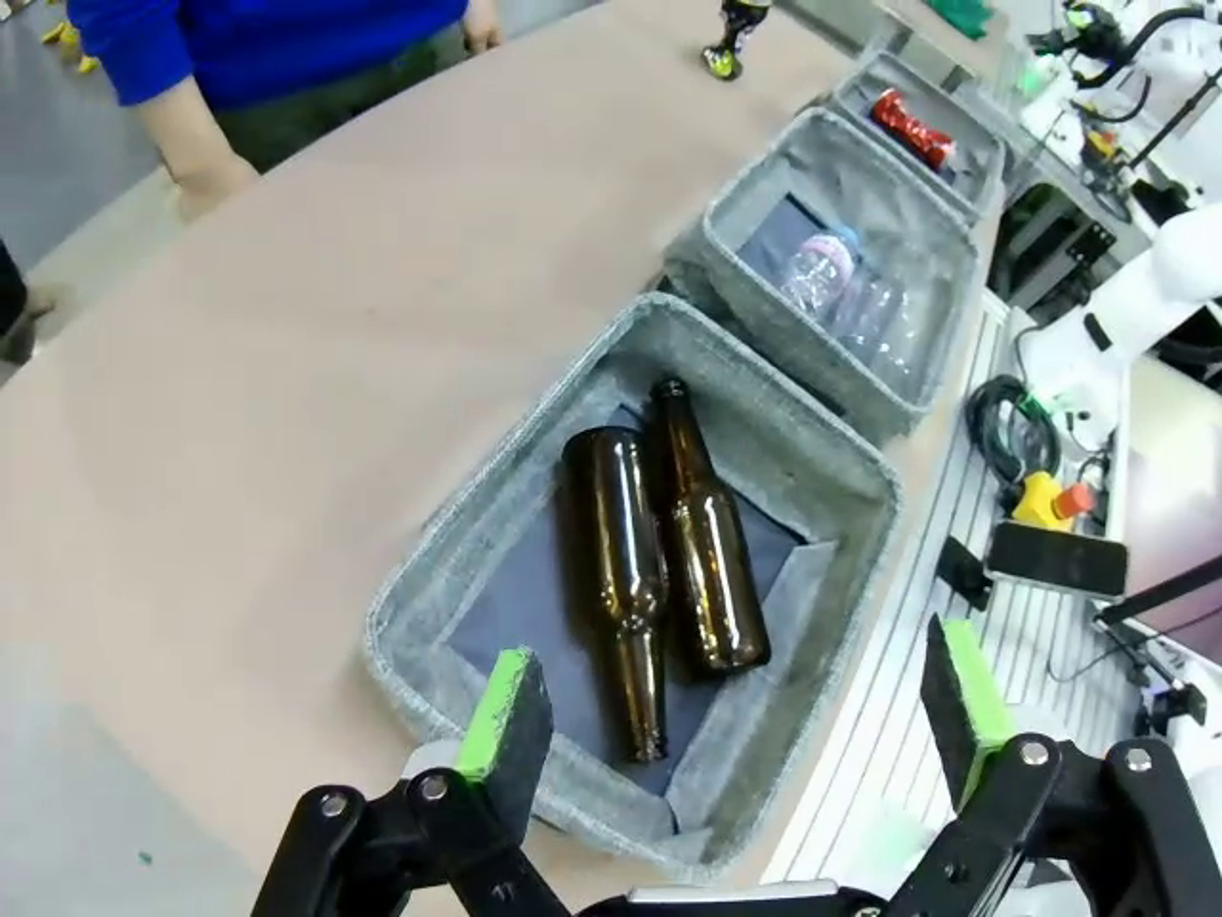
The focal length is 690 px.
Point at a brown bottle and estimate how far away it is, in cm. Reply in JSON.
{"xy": [715, 600], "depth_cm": 39.0}
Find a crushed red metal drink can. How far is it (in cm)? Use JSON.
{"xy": [930, 144], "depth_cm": 77.5}
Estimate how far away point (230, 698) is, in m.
0.331
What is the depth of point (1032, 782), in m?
0.077
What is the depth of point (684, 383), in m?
0.459
